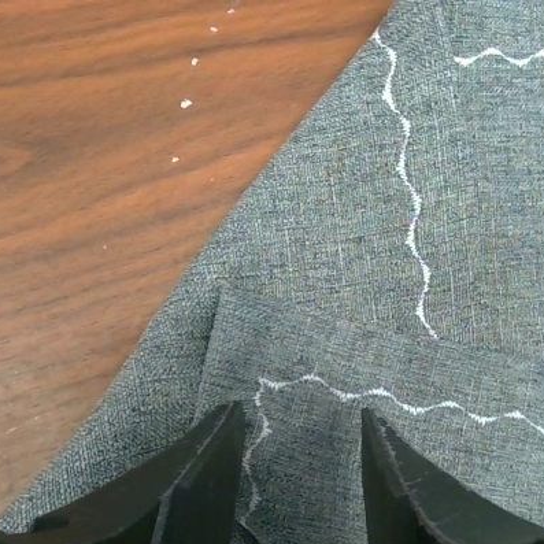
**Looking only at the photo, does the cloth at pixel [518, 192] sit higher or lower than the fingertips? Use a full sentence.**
In the photo, the cloth at pixel [518, 192] appears higher than the fingertips.

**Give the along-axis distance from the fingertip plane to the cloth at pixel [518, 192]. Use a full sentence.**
The forward offset of the cloth from the gripper's fingertips along the tool axis is 8.0 cm.

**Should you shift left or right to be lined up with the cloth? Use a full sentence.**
For alignment with the cloth, the direction of travel is right.

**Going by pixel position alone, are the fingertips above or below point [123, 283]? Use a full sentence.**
In the image, the fingertips are below point [123, 283].

